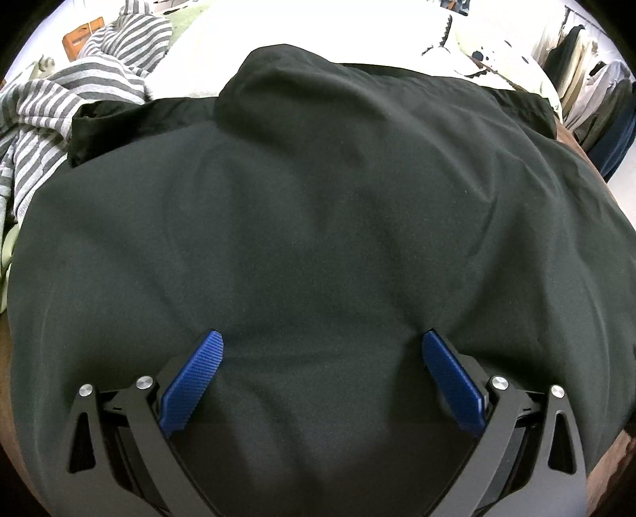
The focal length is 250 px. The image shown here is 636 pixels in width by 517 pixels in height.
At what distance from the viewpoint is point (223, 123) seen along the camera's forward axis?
0.14 m

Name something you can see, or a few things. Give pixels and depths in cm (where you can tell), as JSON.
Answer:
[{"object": "grey striped garment", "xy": [80, 92]}, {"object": "black garment", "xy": [318, 219], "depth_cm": 11.3}]

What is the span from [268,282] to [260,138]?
3.32 inches

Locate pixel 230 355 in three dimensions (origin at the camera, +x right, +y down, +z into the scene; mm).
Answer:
(-41, 43, 103)

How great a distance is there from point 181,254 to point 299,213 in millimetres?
65

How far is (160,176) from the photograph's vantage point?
0.12 meters

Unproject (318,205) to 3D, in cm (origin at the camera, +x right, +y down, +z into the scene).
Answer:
(0.0, -2.8, 11.5)

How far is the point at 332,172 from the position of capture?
0.12 meters

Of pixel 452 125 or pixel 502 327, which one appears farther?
pixel 452 125

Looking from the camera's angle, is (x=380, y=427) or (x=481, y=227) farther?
(x=481, y=227)

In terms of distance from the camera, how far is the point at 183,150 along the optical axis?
0.423ft

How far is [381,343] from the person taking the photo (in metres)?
0.11

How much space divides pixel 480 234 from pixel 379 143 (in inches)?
3.00

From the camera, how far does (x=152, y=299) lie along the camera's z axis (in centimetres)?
10.3

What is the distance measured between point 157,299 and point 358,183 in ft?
0.39

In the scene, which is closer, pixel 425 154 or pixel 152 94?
pixel 425 154

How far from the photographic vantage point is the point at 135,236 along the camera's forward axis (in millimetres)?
108

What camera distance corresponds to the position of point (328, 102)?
0.399 feet
